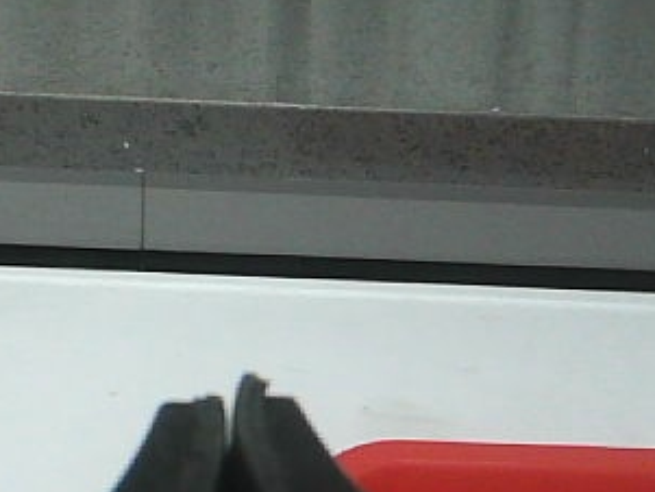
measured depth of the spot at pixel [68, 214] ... 0.558 metres
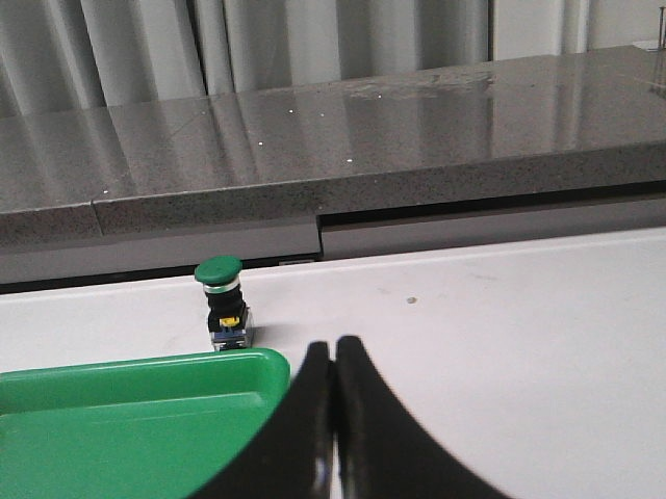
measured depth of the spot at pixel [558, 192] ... 0.549 metres
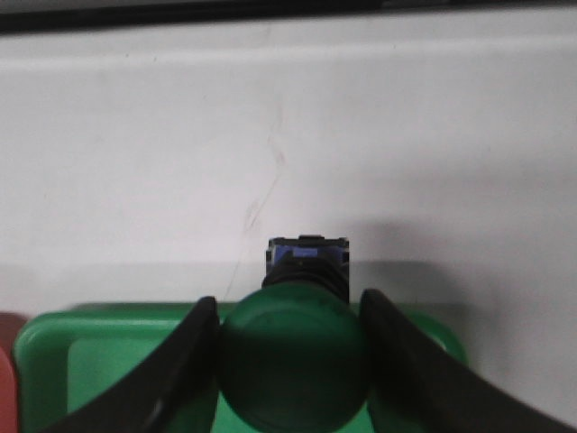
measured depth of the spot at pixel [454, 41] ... 0.260 metres
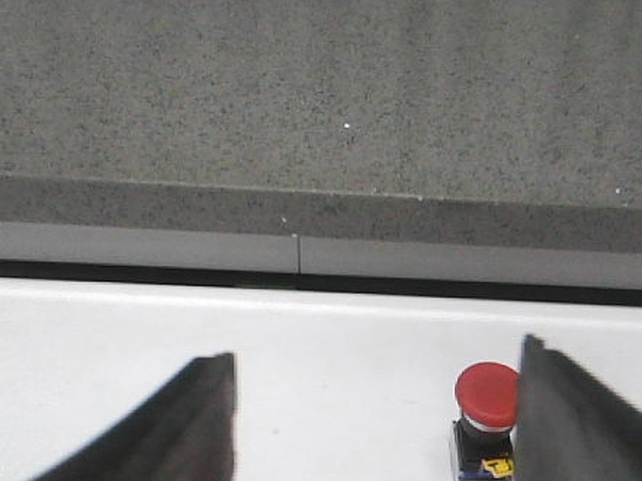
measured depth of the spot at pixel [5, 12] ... 0.648 metres
